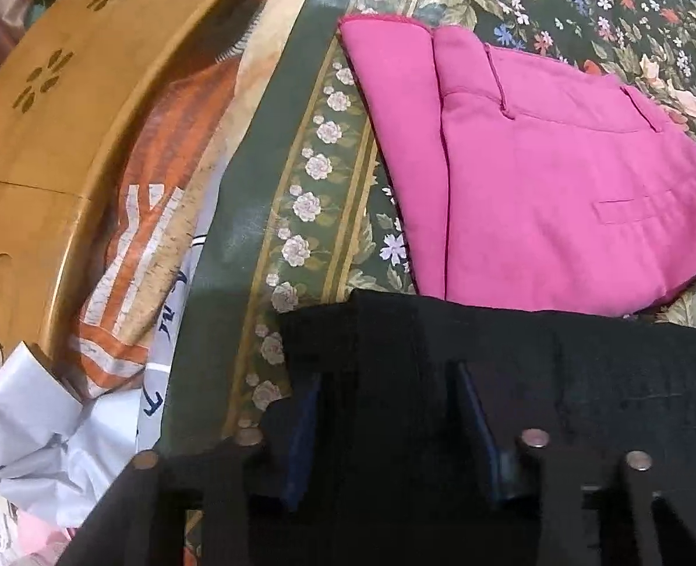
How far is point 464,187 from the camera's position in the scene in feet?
0.463

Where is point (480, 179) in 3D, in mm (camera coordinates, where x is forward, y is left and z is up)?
(142, -56, 45)

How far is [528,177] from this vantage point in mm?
143

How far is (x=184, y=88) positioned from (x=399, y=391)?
0.272 metres

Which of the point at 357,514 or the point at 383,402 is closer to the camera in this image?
the point at 357,514

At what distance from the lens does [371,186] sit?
145 millimetres

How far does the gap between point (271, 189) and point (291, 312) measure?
50 millimetres

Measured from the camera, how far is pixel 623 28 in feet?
0.630

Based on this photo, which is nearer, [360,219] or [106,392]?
[360,219]

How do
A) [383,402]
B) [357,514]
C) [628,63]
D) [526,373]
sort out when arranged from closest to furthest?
[357,514] → [383,402] → [526,373] → [628,63]

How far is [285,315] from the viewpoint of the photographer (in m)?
0.130

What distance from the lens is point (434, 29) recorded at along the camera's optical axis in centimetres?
15.2

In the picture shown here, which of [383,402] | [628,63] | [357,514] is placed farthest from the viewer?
[628,63]

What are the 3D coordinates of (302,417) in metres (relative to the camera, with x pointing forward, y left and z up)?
(0.090, 0.013, -0.035)

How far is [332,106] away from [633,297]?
0.173m

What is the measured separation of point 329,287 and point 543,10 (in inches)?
10.05

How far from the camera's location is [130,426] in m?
0.203

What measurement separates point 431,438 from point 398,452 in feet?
0.035

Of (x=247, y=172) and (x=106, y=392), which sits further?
(x=106, y=392)

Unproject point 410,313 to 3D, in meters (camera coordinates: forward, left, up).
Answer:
(0.123, -0.022, -0.011)

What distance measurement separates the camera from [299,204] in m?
0.138

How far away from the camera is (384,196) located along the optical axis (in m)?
0.146

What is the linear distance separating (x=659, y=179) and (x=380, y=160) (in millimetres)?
188
